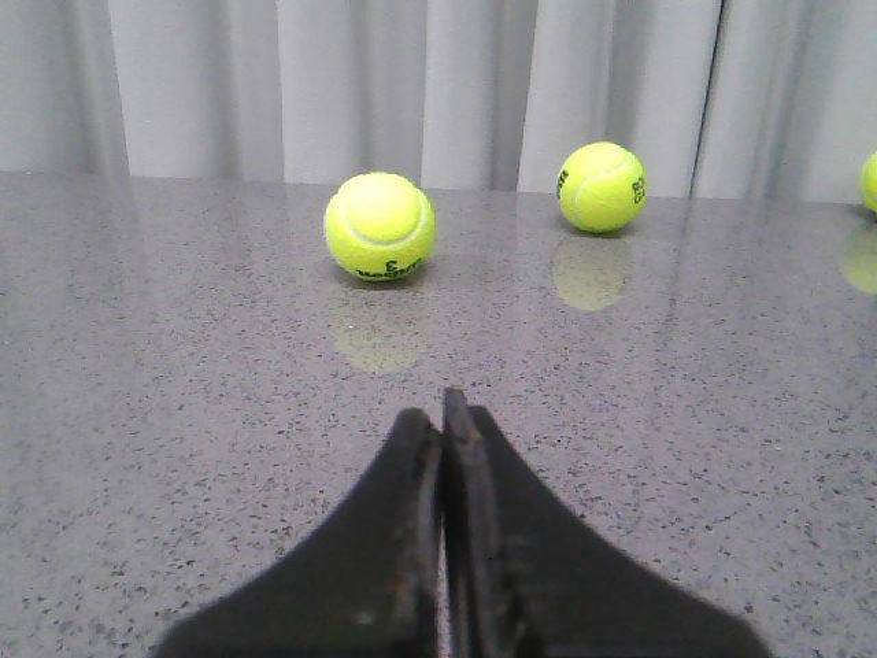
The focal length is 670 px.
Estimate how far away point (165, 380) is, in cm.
29.5
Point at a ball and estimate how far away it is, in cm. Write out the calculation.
Position in the image: (378, 222)
Edges: (324, 226), (433, 226)
Size in pixels = 433 - 324 = 109 px
True size ≈ 6.2 cm
Depth = focal length × true size / size in pixels = 670 × 6.2 / 109 = 38.1 cm
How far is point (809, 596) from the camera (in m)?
0.193
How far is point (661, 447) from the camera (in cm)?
25.8
